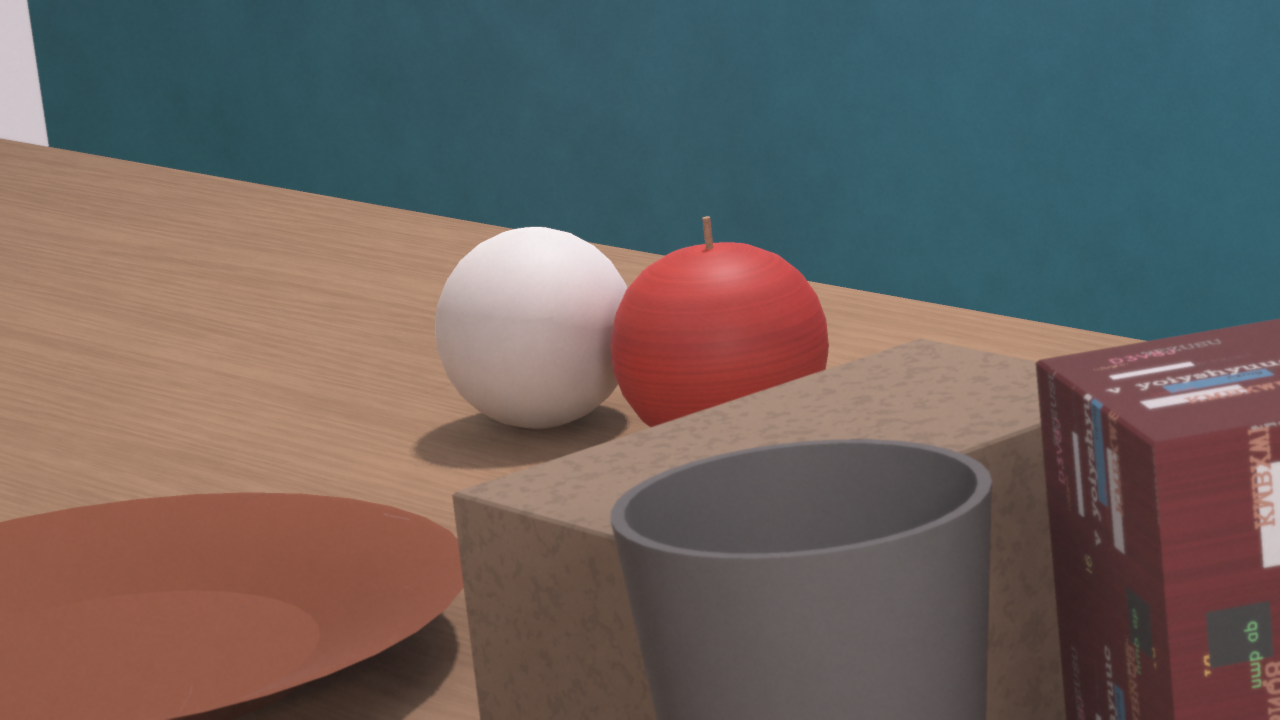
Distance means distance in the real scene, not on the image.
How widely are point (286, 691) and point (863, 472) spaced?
0.26 metres

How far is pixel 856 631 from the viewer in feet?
2.83

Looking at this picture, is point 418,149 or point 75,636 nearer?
point 75,636

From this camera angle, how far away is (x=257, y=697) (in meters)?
1.09

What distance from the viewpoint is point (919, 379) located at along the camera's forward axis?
1084 millimetres

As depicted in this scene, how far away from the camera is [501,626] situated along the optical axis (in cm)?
102.9

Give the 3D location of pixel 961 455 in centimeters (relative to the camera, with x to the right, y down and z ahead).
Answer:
(7.1, 2.1, 91.3)

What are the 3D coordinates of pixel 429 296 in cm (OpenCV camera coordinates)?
(-8.0, -2.4, 157.7)

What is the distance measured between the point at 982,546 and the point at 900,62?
1063 millimetres

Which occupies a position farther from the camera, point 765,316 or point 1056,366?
point 765,316

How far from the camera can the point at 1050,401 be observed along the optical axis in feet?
2.97

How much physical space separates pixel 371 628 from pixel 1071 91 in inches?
29.89

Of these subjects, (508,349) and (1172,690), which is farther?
(508,349)

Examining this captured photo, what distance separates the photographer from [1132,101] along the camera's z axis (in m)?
1.82

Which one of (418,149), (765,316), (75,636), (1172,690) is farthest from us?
(418,149)

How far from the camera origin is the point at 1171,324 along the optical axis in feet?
6.03

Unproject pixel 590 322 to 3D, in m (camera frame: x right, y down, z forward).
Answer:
(-0.016, -0.012, 1.353)

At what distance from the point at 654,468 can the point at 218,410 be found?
44.5 cm

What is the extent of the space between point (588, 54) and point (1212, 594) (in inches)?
50.45

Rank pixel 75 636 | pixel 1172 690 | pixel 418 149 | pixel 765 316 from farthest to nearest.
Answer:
pixel 418 149, pixel 765 316, pixel 75 636, pixel 1172 690

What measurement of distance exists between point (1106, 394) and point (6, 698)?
1.334 ft

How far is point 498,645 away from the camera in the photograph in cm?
103.2

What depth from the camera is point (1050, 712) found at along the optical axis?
1050 millimetres
